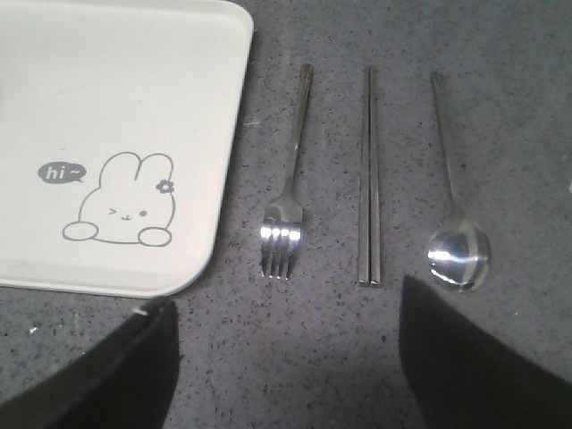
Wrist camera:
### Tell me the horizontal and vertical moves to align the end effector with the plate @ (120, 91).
left 129 millimetres, up 33 millimetres

